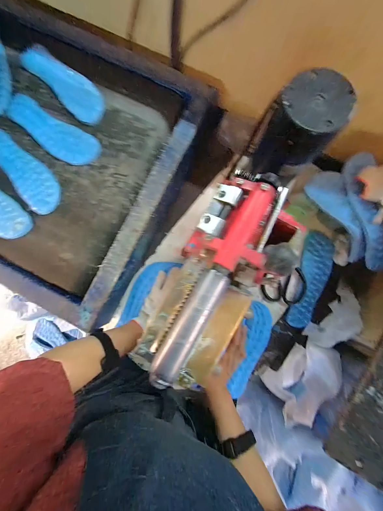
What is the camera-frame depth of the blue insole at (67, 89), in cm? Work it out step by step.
Opposite edges: (27, 48), (100, 119)
Physical size across the line of sight ≈ 23.5 cm
Apparent size = √((100 − 27)² + (119 − 48)²) = 102 px
Focal length ≈ 200 px
Distance from the camera = focal length × physical size ÷ apparent size = 200 × 23.5 ÷ 102 = 46.1 cm
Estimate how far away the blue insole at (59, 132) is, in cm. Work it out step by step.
Opposite edges: (9, 106), (96, 159)
Physical size across the line of sight ≈ 23.0 cm
Apparent size = √((96 − 9)² + (159 − 106)²) = 102 px
Distance from the camera = focal length × physical size ÷ apparent size = 200 × 23.0 ÷ 102 = 45.1 cm
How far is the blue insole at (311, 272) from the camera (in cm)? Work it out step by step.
Opposite edges: (322, 233), (298, 328)
Physical size across the line of sight ≈ 24.7 cm
Apparent size = √((322 − 298)² + (328 − 233)²) = 98 px
Distance from the camera = focal length × physical size ÷ apparent size = 200 × 24.7 ÷ 98 = 50.4 cm
